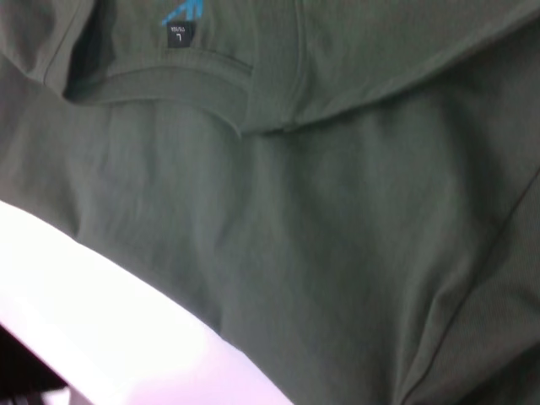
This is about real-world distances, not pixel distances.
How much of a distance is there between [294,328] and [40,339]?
0.215 meters

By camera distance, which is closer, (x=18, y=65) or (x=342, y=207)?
(x=342, y=207)

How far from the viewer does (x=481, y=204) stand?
0.224 metres

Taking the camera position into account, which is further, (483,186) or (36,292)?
(36,292)

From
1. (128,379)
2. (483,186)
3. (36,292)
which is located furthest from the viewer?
(36,292)

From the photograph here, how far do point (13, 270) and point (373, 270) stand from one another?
0.288 meters

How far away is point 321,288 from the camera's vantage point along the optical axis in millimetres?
255

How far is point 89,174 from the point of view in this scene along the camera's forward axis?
1.126ft

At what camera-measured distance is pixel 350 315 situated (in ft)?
0.812

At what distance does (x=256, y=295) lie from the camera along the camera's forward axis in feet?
0.897

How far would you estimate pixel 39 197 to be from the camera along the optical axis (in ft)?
1.190

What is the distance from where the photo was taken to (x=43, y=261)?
1.219 feet

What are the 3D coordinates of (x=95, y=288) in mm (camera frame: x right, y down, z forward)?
(-119, 56, 341)

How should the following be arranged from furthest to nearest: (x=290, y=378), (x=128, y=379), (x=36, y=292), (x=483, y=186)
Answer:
1. (x=36, y=292)
2. (x=128, y=379)
3. (x=290, y=378)
4. (x=483, y=186)

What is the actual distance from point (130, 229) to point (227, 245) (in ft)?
0.244

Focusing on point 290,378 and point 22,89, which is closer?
point 290,378

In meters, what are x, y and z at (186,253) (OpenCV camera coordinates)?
(-0.052, 0.029, 0.301)

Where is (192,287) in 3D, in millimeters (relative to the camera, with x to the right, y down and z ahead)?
(-48, 49, 297)

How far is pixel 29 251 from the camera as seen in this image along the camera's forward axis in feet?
1.252

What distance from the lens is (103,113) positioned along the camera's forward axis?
34.4 cm

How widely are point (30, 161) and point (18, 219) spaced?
0.051 m

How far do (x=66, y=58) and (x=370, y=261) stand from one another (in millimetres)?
245

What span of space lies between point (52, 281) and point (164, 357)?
114 millimetres
